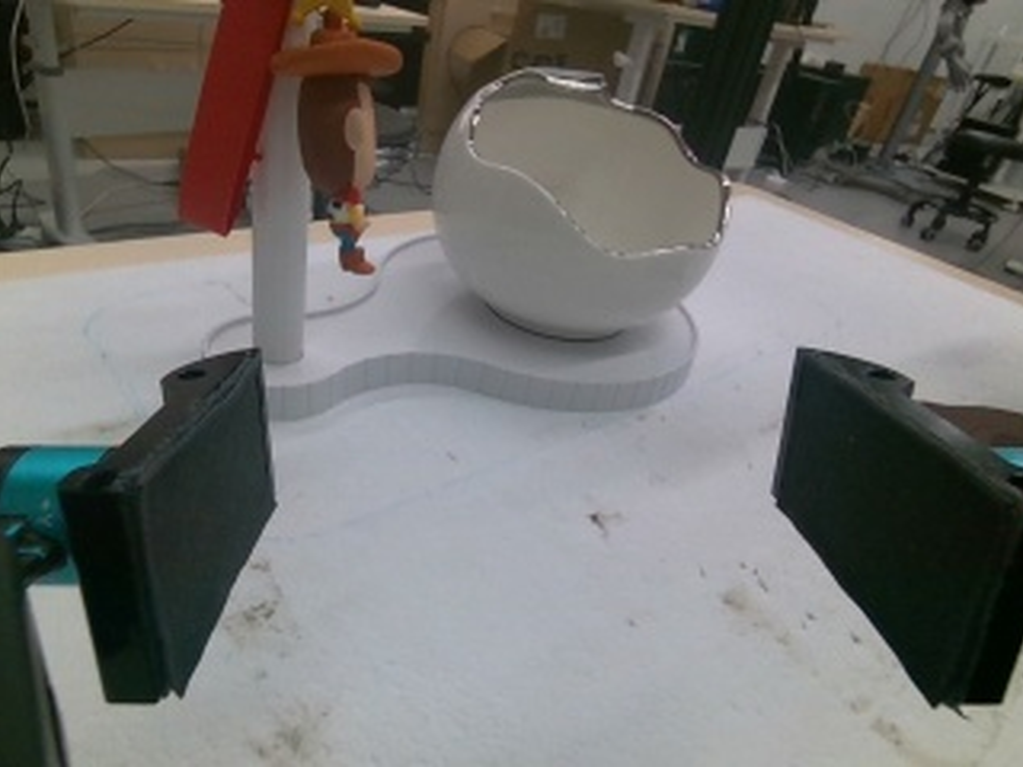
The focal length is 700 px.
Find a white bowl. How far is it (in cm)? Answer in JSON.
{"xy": [580, 196], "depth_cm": 37.1}
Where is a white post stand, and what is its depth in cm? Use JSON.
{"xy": [282, 193], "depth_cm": 24.1}
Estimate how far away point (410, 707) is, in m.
0.176
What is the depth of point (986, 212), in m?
3.180
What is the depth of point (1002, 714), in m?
0.204
